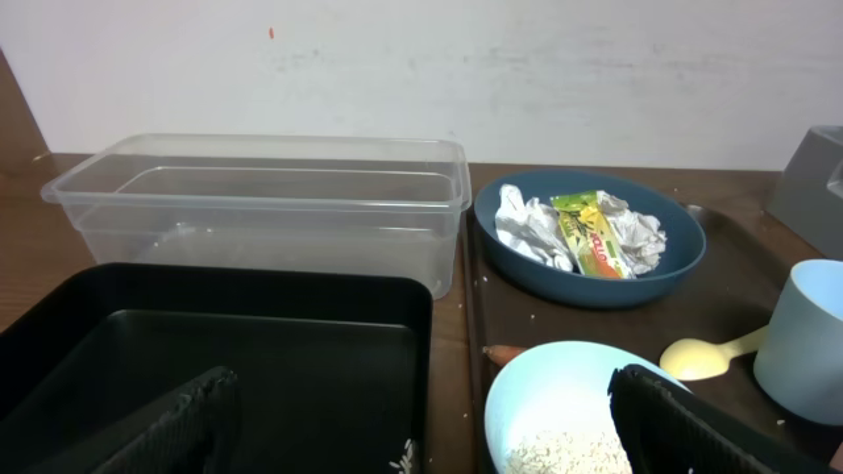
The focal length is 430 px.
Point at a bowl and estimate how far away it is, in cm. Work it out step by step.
Pixel: (567, 287)
Opposite edges: (477, 217), (698, 261)
Span in the image = sqrt((698 - 477)^2 + (261 - 217)^2) = 225 px
Physical span ≈ 19.2 cm
Depth = focal length * physical span / span in the image = 430 * 19.2 / 225 = 36.7 cm
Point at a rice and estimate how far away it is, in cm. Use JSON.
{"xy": [569, 452], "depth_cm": 24.1}
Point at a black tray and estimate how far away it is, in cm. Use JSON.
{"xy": [320, 336], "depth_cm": 32.5}
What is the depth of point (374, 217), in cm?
30.9
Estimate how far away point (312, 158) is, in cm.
42.2
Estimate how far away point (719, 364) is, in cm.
30.7
